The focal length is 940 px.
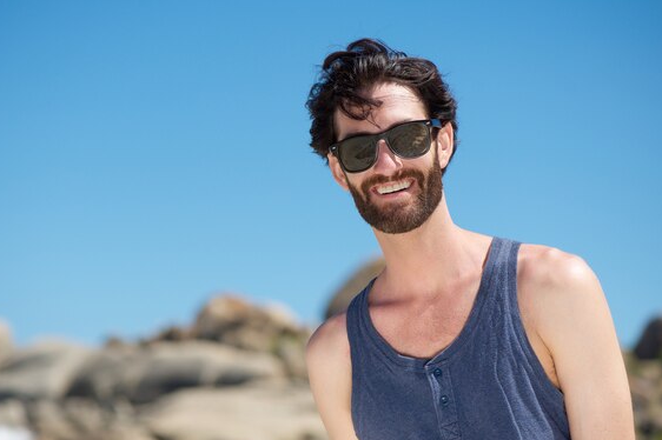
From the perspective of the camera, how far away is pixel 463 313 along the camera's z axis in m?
3.60

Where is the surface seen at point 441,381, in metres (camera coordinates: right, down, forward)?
(0.41, 0.60, 3.48)

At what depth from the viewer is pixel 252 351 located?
88.6 feet

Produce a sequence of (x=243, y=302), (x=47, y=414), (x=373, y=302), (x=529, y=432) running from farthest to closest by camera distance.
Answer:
(x=243, y=302) → (x=47, y=414) → (x=373, y=302) → (x=529, y=432)

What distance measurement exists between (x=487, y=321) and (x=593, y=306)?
384 millimetres

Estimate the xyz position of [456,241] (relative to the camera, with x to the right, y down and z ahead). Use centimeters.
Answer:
(50, 9, 377)

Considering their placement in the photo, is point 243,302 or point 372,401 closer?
point 372,401

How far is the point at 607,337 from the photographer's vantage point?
3.40m

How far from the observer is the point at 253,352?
1057 inches

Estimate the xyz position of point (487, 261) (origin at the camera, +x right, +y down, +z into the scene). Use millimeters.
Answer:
(608, 163, 3667)

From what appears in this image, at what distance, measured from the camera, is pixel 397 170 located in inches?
145

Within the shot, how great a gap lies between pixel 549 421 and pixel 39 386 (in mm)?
24228

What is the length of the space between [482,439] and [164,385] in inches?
863

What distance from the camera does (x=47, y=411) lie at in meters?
22.9

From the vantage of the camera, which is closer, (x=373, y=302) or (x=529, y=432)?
(x=529, y=432)

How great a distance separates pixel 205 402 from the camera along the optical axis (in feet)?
64.4

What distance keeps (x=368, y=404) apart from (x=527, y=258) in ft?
2.77

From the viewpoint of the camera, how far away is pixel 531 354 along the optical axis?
343 cm

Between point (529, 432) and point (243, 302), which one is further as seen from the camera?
point (243, 302)

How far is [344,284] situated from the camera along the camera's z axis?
29.3m

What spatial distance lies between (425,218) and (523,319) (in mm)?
554

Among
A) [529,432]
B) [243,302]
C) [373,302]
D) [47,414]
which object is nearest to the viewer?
[529,432]

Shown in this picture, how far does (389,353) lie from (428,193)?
0.65m
